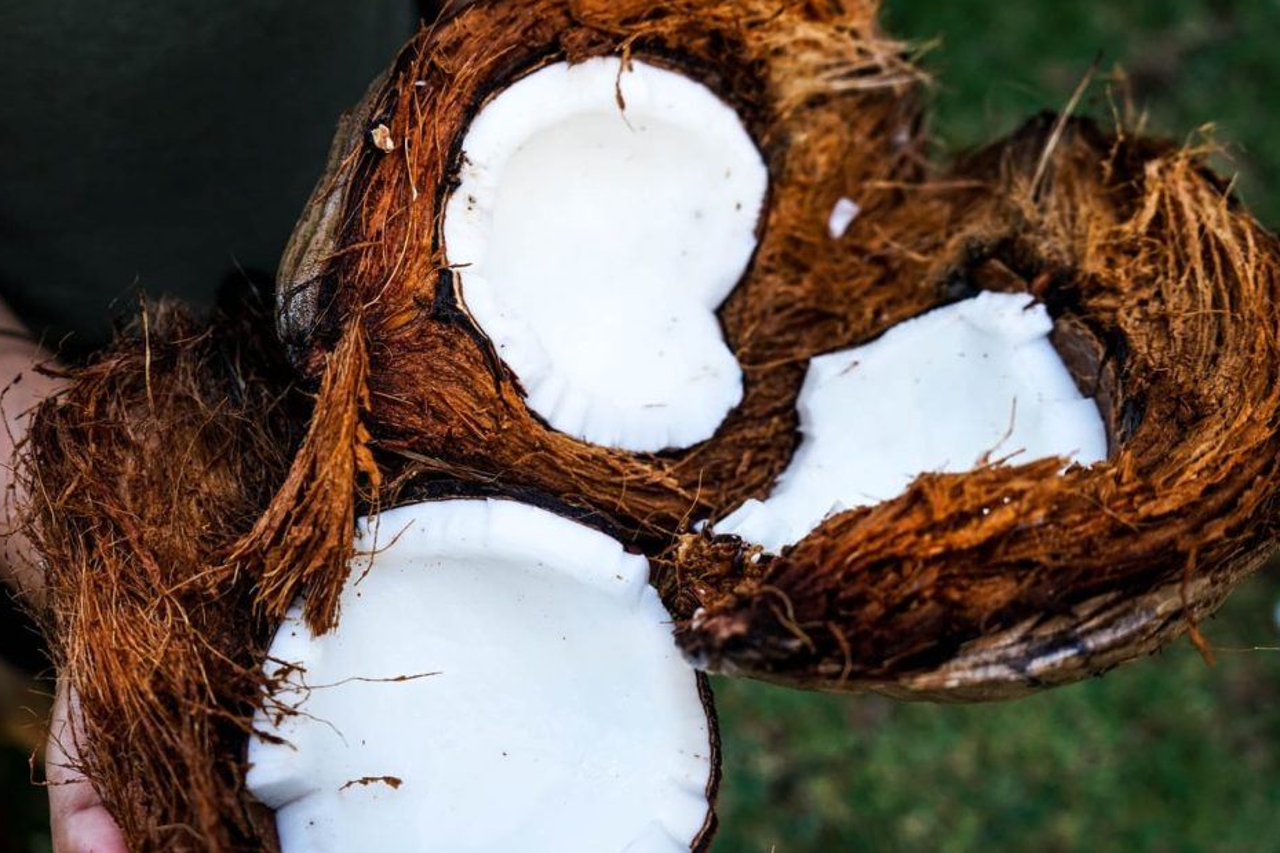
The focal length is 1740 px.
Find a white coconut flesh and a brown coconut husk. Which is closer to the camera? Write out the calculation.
White coconut flesh: at (925, 414), depth ≈ 49.7 cm
Brown coconut husk: at (1060, 528), depth ≈ 43.0 cm
Comparison: 43.0 < 49.7
Closer: brown coconut husk
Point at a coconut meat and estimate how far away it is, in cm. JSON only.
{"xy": [608, 247], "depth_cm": 50.2}
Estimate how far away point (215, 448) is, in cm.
47.7
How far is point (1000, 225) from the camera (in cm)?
52.8
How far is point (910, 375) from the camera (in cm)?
50.2
